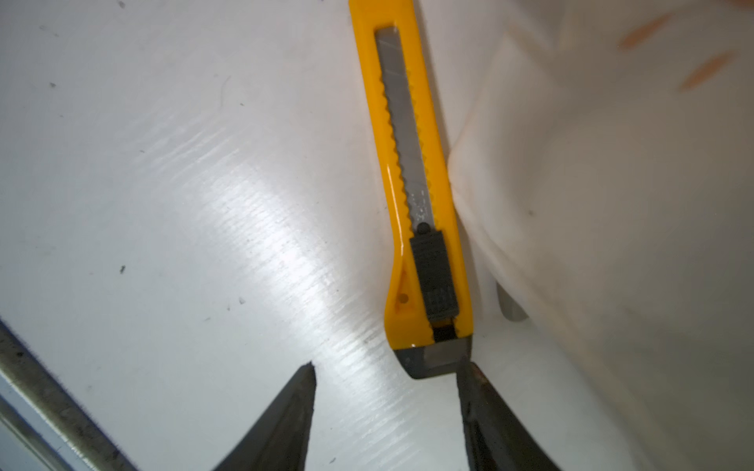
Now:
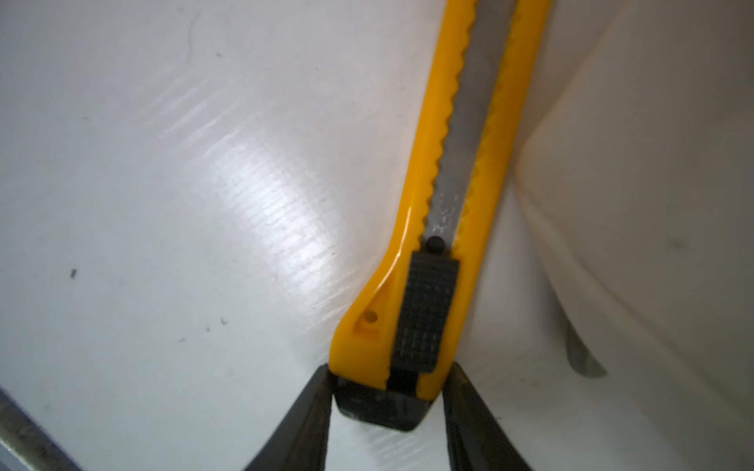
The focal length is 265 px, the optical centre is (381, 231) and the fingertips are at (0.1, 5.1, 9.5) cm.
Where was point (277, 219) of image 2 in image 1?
[283, 218]
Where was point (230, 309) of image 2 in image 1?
[246, 291]
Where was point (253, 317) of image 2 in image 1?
[265, 296]
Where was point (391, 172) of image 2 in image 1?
[364, 181]
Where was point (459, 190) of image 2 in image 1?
[422, 187]
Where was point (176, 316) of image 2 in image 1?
[204, 299]
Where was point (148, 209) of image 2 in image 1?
[186, 215]
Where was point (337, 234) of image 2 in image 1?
[327, 227]
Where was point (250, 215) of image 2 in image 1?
[263, 216]
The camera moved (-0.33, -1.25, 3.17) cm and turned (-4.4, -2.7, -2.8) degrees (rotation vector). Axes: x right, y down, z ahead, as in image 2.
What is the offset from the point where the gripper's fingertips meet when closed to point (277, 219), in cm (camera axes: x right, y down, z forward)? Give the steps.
Same point in image 1: (283, 218)
Lens distortion: small
With the camera's turn undone = (283, 218) rotated by (4.4, 2.7, 2.8) degrees = (298, 193)
Shift in y = 193 − 219 = -26 px
Pixels from centre = 193 − 231 = -38 px
Depth = (focal length × move down − pixels from centre × move ahead) / shift = (265 × (-1.25) − (-38) × 3.17) / (-26) = (-331.25 − (-120.46)) / (-26) = -210.79 / (-26) = 8.1 cm
Right of the camera = (x − centre x) × depth / focal length = (277 − 381) × 8.1 / 265 = -3.2 cm
Down from the camera = (y − centre y) × depth / focal length = (219 − 231) × 8.1 / 265 = -0.4 cm
From the fingertips = (right, down, depth) − fingertips = (-3.2, -0.4, 8.1) − (0.1, 5.1, 9.5) = (-3.3, -5.5, -1.4) cm
Is that point where the fingertips would close? no
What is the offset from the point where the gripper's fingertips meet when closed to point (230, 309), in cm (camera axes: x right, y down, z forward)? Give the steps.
Same point in image 1: (246, 291)
Lens distortion: small
With the camera's turn undone = (246, 291) rotated by (4.4, 2.7, 2.8) degrees = (261, 263)
Shift in y = 263 − 309 = -46 px
Pixels from centre = 263 − 231 = 32 px
Depth = (focal length × move down − pixels from centre × move ahead) / shift = (265 × (-1.25) − 32 × 3.17) / (-46) = (-331.25 − 101.44) / (-46) = -432.69 / (-46) = 9.4 cm
Right of the camera ≈ -5.4 cm
Down from the camera ≈ 2.6 cm
From the fingertips = (right, down, depth) − fingertips = (-5.4, 2.6, 9.4) − (0.1, 5.1, 9.5) = (-5.5, -2.5, -0.1) cm
Is that point where the fingertips would close? no
